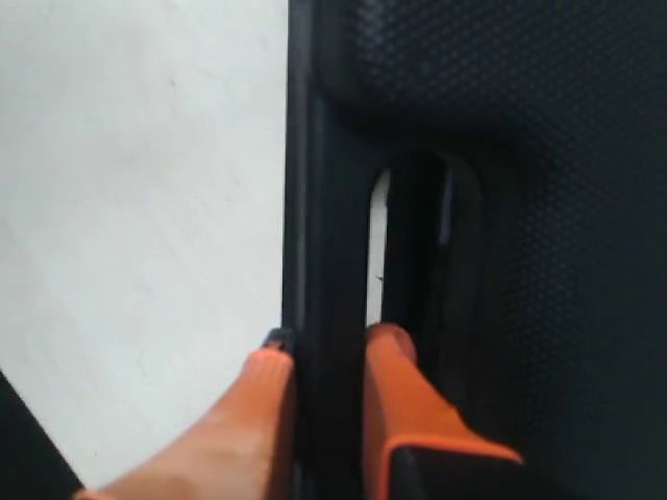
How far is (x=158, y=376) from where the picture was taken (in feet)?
0.770

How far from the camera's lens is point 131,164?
221mm

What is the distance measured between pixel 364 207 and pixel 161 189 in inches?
5.75

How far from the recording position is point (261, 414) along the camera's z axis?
7.9cm

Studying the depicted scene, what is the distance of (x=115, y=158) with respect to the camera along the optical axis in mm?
221

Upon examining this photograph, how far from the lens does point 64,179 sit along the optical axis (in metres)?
0.224

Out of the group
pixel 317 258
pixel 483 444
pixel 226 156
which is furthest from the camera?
pixel 226 156

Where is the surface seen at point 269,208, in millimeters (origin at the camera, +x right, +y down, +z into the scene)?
(-27, -9, 219)

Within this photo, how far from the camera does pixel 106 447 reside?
24.1 centimetres

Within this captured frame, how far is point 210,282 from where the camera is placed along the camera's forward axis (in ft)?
0.743

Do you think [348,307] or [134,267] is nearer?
[348,307]

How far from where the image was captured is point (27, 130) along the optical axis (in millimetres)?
222

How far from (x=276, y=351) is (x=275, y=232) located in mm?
123

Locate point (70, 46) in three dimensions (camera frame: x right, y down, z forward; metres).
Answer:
(-0.108, -0.076, 0.215)

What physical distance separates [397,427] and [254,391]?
0.081 ft

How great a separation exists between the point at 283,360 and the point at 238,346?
14.0 centimetres

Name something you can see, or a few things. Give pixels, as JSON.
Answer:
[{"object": "handle cutout", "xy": [411, 241]}]

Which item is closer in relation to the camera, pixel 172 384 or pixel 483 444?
pixel 483 444
